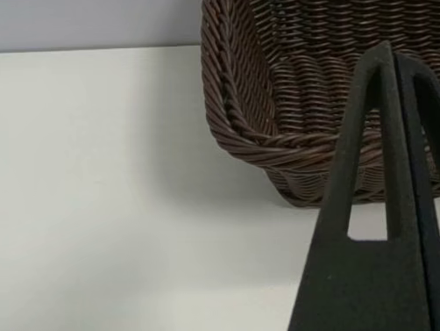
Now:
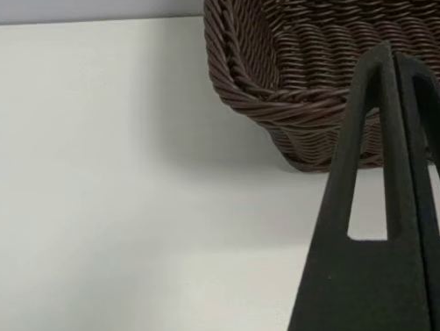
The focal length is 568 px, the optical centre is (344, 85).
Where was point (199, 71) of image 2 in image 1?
[195, 107]
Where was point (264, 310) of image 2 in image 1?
out of view
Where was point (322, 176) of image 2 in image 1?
[317, 212]
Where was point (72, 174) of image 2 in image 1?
[68, 208]
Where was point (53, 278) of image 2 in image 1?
[47, 316]
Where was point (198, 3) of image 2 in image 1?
[195, 34]
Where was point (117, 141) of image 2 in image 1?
[113, 174]
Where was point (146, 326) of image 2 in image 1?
out of view
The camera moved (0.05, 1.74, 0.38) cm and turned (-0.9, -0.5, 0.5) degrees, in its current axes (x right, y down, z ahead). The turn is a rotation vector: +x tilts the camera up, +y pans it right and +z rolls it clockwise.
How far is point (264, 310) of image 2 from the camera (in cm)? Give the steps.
Match in image 1: out of view, so can't triangulate
Depth ≈ 29.4 cm
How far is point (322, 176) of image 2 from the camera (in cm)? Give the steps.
Match in image 1: (317, 212)
Lens distortion: small
With the camera's turn undone = (317, 212) rotated by (0.9, 0.5, -0.5) degrees = (323, 203)
Parallax in y = 203 - 176 = 27 px
Pixels from centre = 203 - 85 = 118 px
Depth = (focal length * move down - pixels from centre * move ahead) / parallax = (568 * 1.74 - 118 * 0.38) / 27 = (988.32 - 44.84) / 27 = 943.48 / 27 = 34.9 cm
